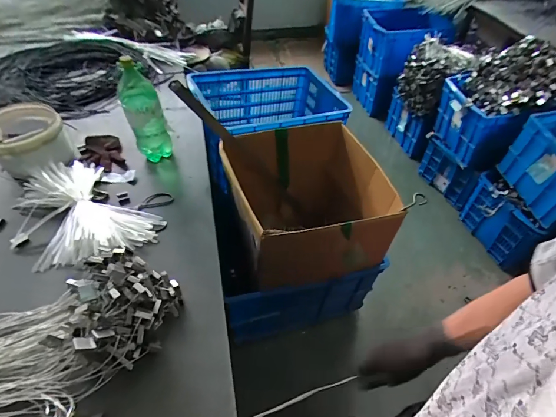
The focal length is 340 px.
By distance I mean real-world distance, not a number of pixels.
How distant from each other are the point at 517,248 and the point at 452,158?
0.679m

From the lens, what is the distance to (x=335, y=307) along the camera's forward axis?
145.4cm

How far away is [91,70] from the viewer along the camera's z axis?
1.706m

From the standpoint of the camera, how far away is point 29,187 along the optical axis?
110.3 centimetres

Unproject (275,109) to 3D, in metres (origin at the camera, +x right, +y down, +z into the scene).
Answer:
(-0.011, -0.614, 2.113)

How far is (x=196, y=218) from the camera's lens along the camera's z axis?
105.7 cm

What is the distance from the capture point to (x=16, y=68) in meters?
1.646

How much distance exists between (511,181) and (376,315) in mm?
1030

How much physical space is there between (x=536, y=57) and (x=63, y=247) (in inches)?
91.81

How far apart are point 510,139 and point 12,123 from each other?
231.9 centimetres

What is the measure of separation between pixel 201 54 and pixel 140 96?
54.90 inches

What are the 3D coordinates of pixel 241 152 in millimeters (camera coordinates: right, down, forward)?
(-137, -217, 1344)

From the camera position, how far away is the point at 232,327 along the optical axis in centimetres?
134.9

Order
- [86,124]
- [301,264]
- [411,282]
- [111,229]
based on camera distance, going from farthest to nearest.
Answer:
[411,282] → [86,124] → [301,264] → [111,229]

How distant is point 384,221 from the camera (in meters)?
1.020

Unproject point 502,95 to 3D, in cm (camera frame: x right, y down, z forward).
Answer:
(122.4, -61.8, 176.2)

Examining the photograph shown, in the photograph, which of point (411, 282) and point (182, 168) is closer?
point (182, 168)

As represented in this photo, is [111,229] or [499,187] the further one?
[499,187]

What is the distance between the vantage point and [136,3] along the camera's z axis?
2.135 meters

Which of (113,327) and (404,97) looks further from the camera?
(404,97)

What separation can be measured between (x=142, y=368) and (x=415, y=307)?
1.349 metres

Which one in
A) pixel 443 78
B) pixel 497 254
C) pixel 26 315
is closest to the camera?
pixel 26 315

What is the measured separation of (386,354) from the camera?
0.640m
